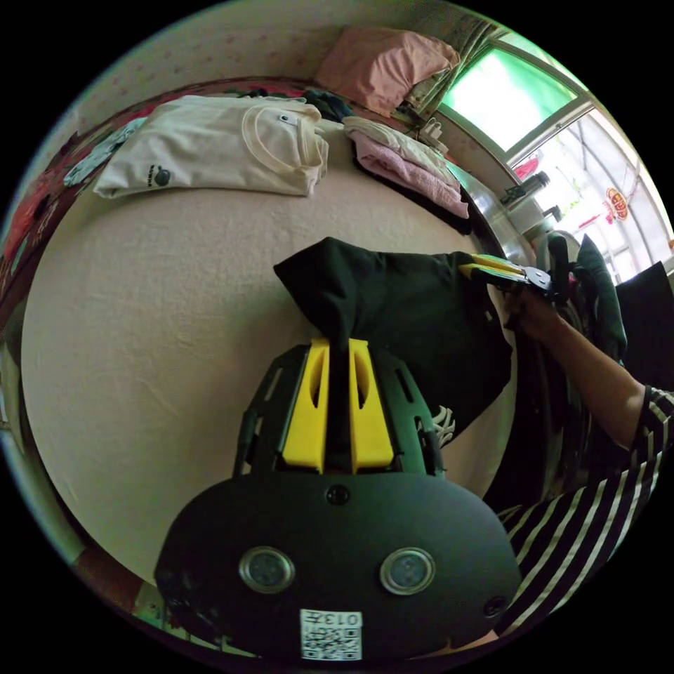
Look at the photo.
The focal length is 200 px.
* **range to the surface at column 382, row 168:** 30.5 cm
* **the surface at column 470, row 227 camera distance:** 39.5 cm
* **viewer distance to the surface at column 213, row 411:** 15.9 cm
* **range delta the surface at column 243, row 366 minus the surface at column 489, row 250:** -23.7 cm
